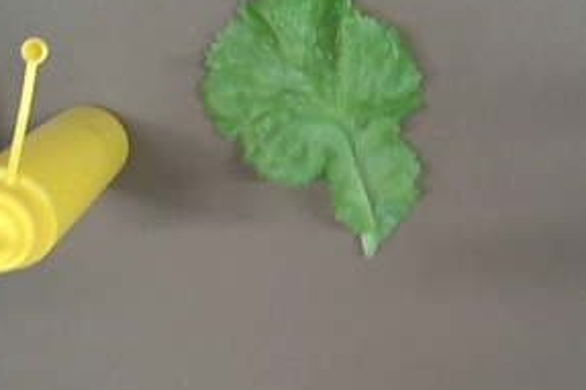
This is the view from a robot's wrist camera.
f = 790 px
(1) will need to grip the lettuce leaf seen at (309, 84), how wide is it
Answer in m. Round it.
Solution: 0.14 m
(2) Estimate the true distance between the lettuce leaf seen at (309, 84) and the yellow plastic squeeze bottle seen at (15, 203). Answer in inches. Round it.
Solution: 7 in
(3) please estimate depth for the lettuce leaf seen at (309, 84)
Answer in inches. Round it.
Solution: 18 in
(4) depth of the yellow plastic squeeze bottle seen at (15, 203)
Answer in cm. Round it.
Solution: 33 cm
